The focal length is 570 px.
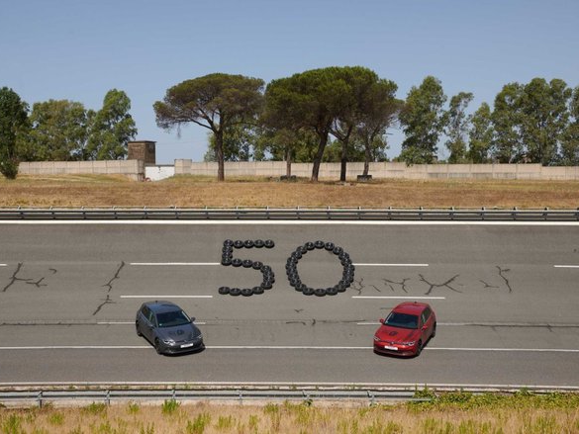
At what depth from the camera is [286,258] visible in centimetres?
2927

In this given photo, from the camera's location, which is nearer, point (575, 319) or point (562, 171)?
point (575, 319)

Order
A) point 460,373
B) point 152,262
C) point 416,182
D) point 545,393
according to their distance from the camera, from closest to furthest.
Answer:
1. point 545,393
2. point 460,373
3. point 152,262
4. point 416,182

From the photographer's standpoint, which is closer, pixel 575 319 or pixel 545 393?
pixel 545 393

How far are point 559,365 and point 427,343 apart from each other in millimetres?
4227

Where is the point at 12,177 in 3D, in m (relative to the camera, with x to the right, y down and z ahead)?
(-30.30, -4.33, 61.66)

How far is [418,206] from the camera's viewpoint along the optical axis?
46148 mm

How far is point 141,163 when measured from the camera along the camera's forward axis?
79.6 m

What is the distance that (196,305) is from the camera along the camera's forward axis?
24.0 meters

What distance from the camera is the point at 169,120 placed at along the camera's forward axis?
63411mm

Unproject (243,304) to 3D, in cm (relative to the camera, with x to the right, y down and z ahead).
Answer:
(-194, 375, 2421)

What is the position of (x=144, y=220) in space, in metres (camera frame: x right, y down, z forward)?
(-8.65, 0.24, 33.89)

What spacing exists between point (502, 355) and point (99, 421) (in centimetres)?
1312

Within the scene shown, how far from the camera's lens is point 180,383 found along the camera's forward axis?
53.7 ft

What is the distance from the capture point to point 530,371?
58.2ft

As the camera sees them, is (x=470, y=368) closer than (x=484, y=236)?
Yes

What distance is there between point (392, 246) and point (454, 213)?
19.9ft

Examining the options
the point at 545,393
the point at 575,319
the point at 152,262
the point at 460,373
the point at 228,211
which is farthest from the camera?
the point at 228,211

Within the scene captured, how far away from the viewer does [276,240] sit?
31243 mm

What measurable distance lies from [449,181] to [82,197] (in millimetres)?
45170

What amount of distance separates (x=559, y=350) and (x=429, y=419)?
9629mm

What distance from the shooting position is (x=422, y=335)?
758 inches

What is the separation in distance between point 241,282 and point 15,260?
39.6ft
